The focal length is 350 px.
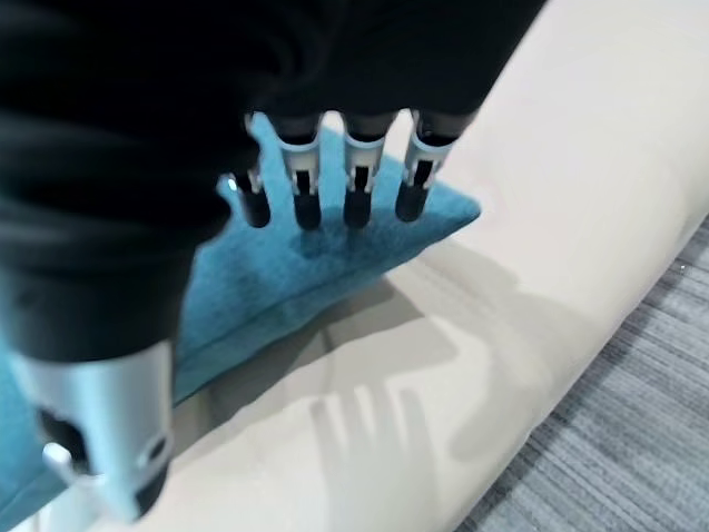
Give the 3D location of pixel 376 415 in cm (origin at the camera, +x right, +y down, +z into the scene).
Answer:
(1.4, 9.6, 22.1)

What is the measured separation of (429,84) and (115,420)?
8.8 centimetres

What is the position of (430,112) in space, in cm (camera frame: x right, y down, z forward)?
(1.8, -3.7, 8.8)

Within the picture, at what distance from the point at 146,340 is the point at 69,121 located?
3.5cm

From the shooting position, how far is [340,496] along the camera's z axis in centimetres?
20.2

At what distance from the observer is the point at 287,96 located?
0.237ft

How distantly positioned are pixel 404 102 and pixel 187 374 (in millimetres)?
148

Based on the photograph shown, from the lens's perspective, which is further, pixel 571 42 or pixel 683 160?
pixel 571 42

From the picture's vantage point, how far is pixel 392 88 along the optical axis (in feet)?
0.245

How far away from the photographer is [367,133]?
0.380 feet

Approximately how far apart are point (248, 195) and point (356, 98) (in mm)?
73

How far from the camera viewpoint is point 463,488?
0.197 m

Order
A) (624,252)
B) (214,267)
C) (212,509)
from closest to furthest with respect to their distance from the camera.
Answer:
(214,267)
(212,509)
(624,252)

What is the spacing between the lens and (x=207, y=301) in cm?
15.8

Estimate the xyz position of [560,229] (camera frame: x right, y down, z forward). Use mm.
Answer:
(146, -25, 261)

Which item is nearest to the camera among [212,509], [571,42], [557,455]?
[212,509]

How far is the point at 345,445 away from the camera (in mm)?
215

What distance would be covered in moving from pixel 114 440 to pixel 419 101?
91mm

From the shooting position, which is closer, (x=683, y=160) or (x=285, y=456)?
(x=285, y=456)

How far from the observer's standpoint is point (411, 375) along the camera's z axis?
0.230m

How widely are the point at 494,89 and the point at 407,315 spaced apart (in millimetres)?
239

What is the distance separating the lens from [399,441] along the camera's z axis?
0.695 feet

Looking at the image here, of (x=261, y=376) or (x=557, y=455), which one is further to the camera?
(x=557, y=455)
